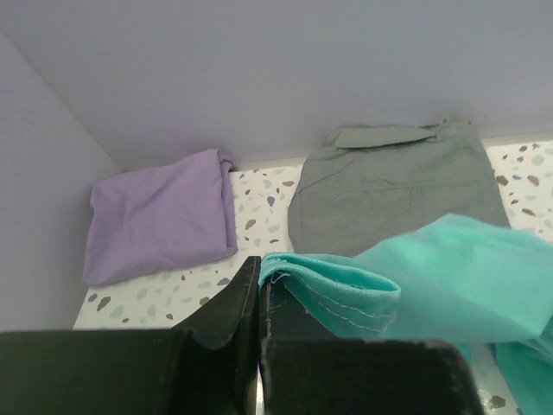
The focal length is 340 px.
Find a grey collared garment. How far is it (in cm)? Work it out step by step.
Location: (381, 181)
Edges: (291, 202), (489, 164)
Size in the image = √((489 − 291)² + (202 − 164)²) = 202 px
Physical size ≈ 29.4 cm
Distance from the camera = focal length × physical size ÷ size in the image = 340 × 29.4 ÷ 202 = 49.5 cm
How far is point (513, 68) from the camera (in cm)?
46.4
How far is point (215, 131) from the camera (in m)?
0.599
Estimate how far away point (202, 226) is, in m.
0.527
